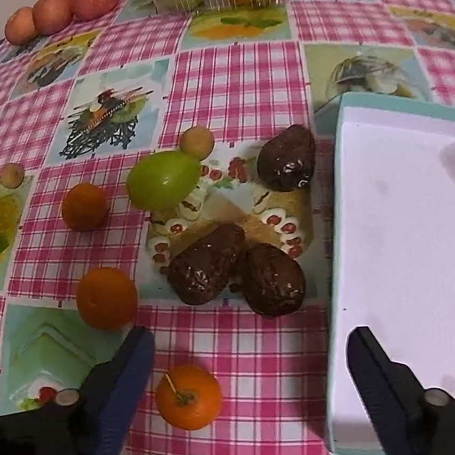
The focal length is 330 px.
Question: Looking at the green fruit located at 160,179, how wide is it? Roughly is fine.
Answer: 2 inches

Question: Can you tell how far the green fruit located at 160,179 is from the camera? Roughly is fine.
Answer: 8 inches

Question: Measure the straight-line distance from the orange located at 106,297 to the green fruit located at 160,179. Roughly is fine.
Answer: 3 inches

